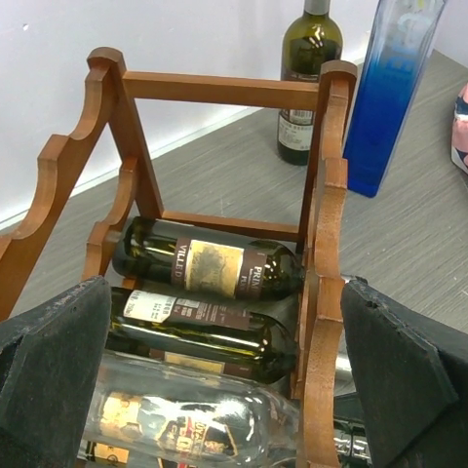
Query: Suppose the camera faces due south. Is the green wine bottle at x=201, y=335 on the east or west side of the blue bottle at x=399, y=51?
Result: east
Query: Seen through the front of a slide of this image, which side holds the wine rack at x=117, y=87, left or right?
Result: left
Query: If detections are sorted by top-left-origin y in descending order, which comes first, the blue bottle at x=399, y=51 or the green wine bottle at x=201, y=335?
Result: the green wine bottle
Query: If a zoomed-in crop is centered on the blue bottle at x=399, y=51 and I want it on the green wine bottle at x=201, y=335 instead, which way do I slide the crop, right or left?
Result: left
